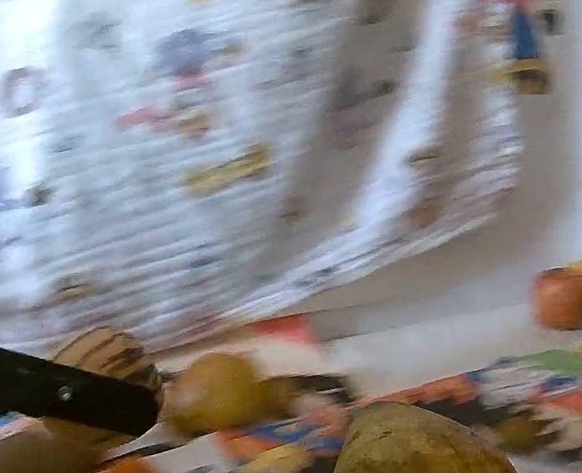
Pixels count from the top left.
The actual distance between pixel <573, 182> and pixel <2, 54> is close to 22.6 in.
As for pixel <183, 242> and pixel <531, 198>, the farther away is pixel <531, 198>.
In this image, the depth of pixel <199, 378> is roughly 15.4 in.
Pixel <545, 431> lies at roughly 14.5 in from the camera.
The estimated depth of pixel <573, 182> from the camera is 24.7 in.
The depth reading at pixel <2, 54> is 15.5 in.
